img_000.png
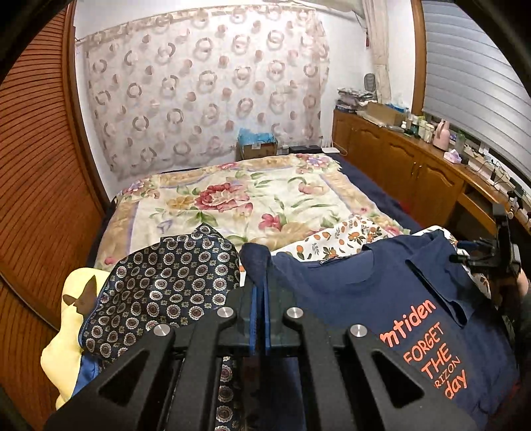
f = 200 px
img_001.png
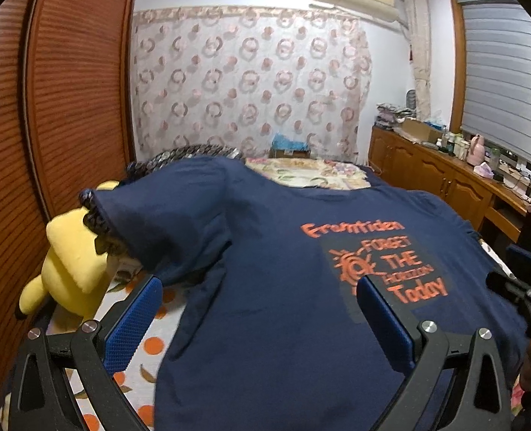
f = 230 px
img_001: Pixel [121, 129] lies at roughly 95.5 cm from the camera.
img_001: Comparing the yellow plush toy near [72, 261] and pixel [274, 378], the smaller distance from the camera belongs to pixel [274, 378].
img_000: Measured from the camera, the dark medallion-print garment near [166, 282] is 19.4 cm away.
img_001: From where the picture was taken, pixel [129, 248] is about 22.7 cm away.
